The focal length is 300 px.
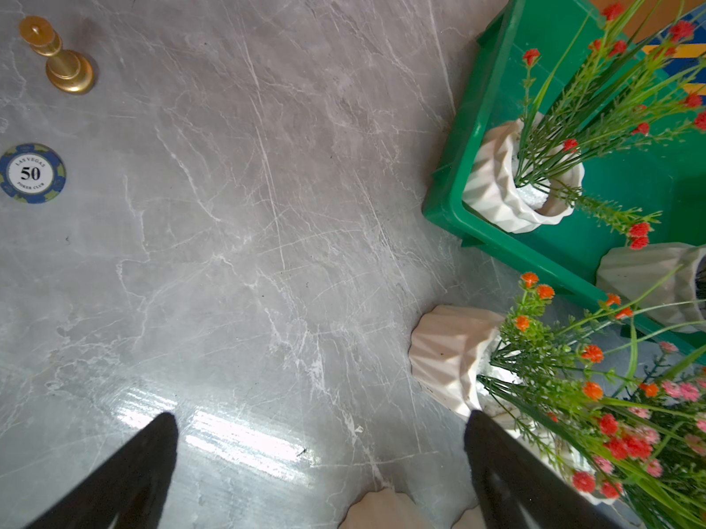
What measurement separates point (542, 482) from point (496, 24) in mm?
366

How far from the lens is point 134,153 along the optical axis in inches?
8.48

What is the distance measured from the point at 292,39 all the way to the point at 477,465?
313mm

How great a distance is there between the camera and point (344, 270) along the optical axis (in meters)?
0.28

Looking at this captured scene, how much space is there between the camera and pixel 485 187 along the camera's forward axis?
0.26 metres

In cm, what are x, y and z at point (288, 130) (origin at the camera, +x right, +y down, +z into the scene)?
(-5.9, -11.3, 26.0)

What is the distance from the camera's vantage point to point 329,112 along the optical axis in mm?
274

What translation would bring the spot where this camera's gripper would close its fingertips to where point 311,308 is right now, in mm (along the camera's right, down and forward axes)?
(-29, -12, 170)

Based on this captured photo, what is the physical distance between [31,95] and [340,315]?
28.5 centimetres

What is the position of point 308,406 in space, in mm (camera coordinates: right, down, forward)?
(-41, 118, 263)

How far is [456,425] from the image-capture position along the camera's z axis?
1.044ft

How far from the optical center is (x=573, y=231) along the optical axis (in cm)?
38.1

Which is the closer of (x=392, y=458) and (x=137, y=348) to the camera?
(x=137, y=348)

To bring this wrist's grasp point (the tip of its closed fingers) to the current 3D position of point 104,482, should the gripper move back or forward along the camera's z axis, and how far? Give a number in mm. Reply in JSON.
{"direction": "back", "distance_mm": 36}

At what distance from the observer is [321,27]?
0.27m

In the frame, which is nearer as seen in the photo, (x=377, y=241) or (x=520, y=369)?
(x=520, y=369)

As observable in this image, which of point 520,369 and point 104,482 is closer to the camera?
point 104,482

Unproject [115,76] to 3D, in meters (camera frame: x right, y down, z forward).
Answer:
(-0.185, -0.137, 0.211)

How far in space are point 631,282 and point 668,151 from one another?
198 mm

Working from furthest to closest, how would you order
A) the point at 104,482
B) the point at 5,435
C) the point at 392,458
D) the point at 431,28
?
the point at 431,28 → the point at 392,458 → the point at 5,435 → the point at 104,482

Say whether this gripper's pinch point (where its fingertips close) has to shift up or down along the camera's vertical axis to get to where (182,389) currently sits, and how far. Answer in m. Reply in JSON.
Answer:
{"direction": "down", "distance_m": 0.045}

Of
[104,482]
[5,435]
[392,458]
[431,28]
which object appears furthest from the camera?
[431,28]

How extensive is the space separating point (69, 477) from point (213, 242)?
0.19 meters

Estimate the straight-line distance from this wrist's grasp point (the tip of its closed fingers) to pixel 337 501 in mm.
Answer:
232

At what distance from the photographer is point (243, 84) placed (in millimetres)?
246

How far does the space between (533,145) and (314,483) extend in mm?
317

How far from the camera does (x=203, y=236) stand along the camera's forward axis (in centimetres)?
23.3
